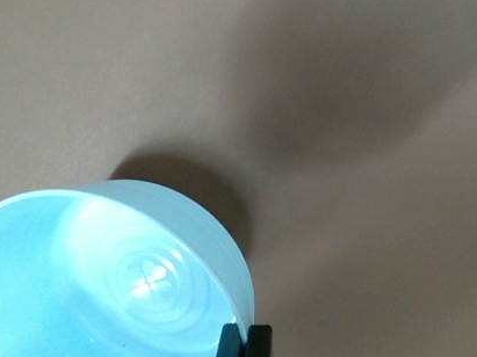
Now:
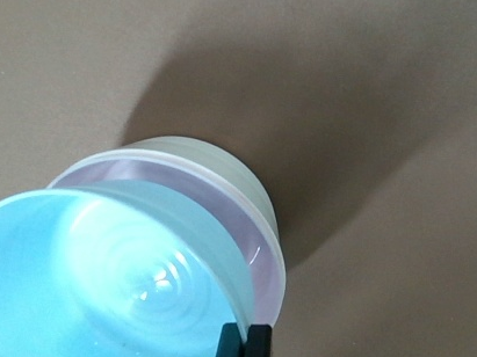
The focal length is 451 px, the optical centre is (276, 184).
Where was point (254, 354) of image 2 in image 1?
on the gripper
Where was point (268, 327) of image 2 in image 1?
on the gripper
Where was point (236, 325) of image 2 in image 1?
on the gripper
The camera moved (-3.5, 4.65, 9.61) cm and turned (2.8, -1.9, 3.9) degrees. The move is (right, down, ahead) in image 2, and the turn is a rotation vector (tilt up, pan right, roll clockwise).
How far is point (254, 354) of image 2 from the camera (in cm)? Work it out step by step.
Same point in image 1: it moves with the camera, so can't triangulate
Estimated depth ~ 13.6 cm
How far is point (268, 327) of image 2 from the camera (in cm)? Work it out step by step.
Same point in image 1: it moves with the camera, so can't triangulate
Estimated depth ~ 15.8 cm
